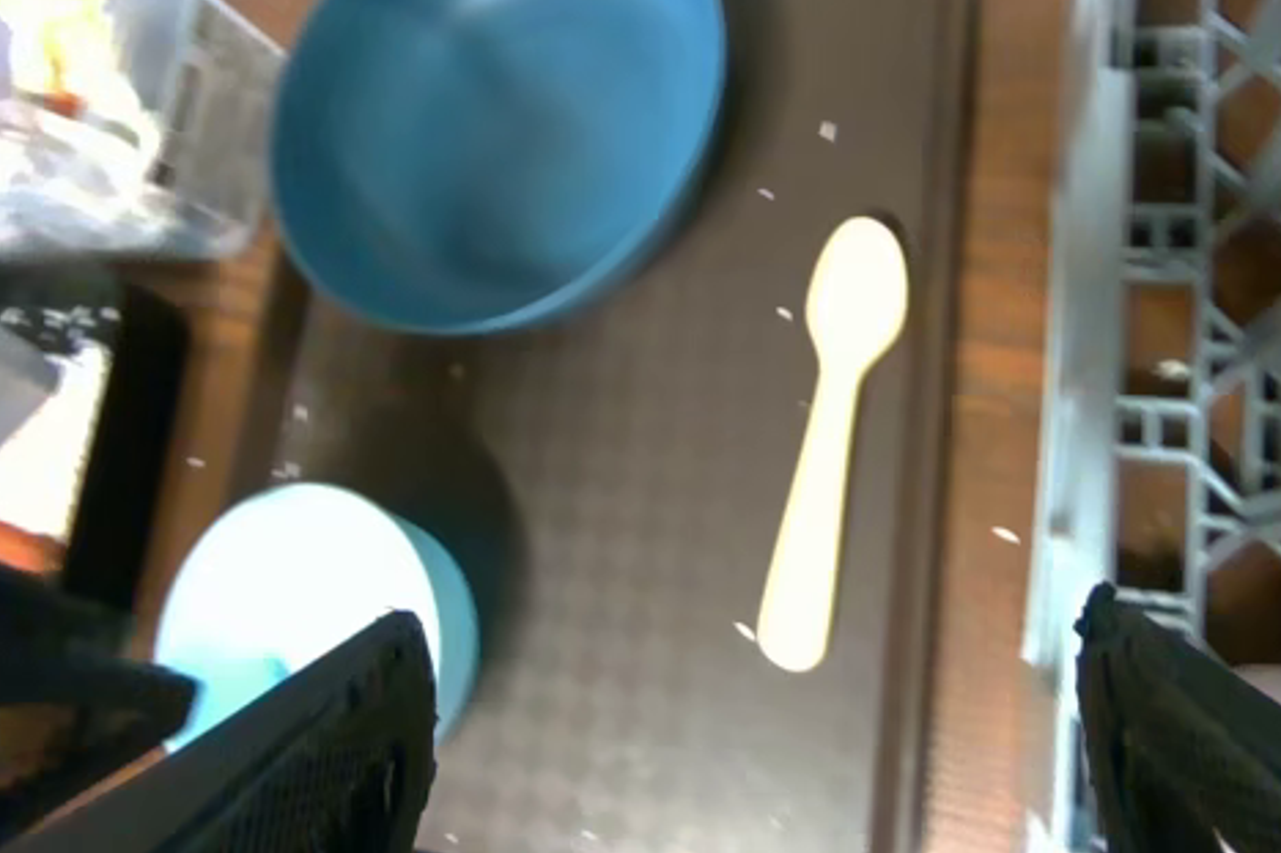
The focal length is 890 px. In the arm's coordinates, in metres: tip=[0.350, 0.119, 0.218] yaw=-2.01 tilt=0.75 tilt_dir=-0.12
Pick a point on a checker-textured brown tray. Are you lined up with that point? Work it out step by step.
Checker-textured brown tray: pixel (577, 442)
Where the gripper would land if lowered straight down: (924, 632)
Error right in the image ≈ -0.132 m
Error up in the image ≈ 0.070 m
Image right, in the arm's axes = (cos(yaw), sin(yaw)) = (cos(-2.01), sin(-2.01)) = (-0.425, -0.905)
Image up, in the arm's axes = (-sin(yaw), cos(yaw)) = (0.905, -0.425)
Move = error right × image right + error up × image up = -0.132 × (-0.425, -0.905) + 0.070 × (0.905, -0.425) = (0.119, 0.090) m
New position = tip + move = (0.350, 0.119) + (0.119, 0.090) = (0.469, 0.209) m
Distance to move = √(0.119² + 0.090²) = 0.149 m
Lined up (within 0.02 m)? 0.149 ≥ 0.02, so no
